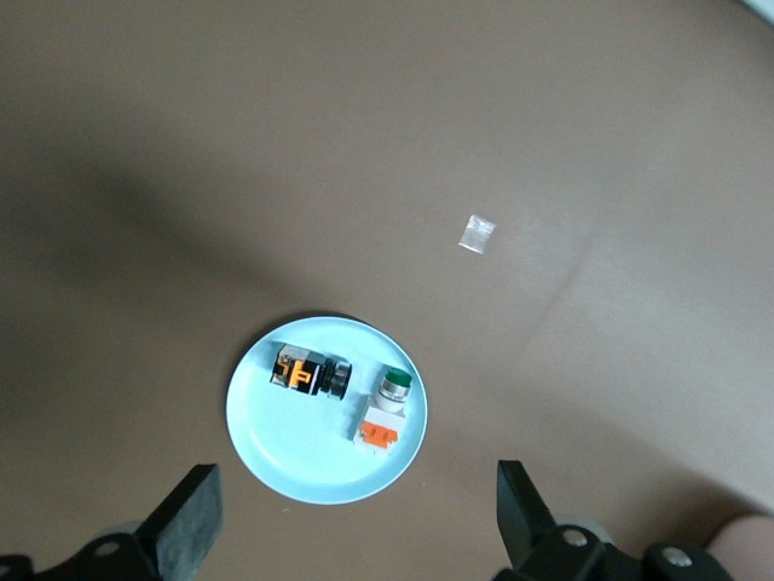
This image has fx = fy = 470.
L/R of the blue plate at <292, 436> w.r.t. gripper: left
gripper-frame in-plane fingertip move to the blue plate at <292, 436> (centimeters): left: 8.5; down: 9.7
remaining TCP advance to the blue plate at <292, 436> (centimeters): 27.6
